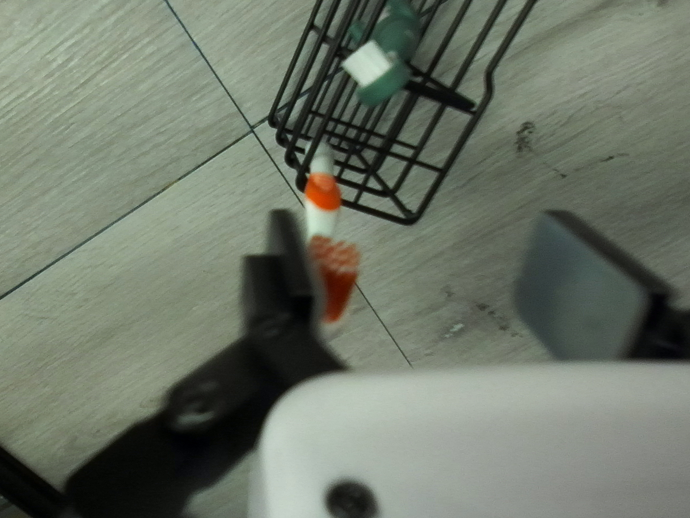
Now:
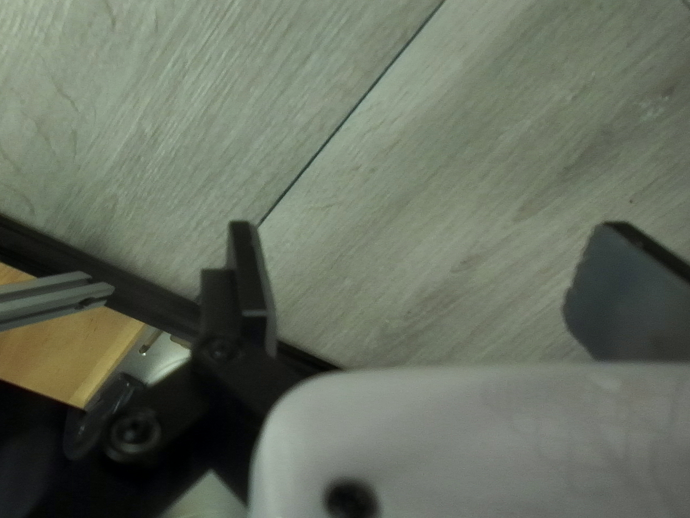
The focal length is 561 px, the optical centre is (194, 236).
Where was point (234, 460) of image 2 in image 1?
on the gripper
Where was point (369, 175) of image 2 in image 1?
[83, 303]
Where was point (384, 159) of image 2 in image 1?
[98, 294]
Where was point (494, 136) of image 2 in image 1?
[190, 305]
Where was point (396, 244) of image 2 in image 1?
[97, 369]
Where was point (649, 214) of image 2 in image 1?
hidden
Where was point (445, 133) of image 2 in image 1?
[152, 290]
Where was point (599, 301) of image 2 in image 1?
on the gripper
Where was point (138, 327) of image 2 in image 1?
out of view
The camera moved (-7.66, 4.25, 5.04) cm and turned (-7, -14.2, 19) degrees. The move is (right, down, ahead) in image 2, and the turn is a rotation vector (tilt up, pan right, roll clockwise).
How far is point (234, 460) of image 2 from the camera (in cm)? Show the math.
Same point in image 1: it moves with the camera, so can't triangulate
Depth ≈ 11.1 cm
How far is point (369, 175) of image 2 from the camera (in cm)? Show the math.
Same point in image 1: (83, 303)
Lens distortion: small
With the camera's turn undone = (83, 303) rotated by (7, 14.2, -19) degrees = (237, 244)
Shift in x = 237 - 369 = -132 px
Pixels from centre = 237 - 194 = 43 px
Depth = (focal length * move right - pixels from centre * move ahead) / shift = (561 * (-7.66) - 43 * 5.04) / (-132) = (-4297.26 - 216.72) / (-132) = -4513.98 / (-132) = 34.2 cm
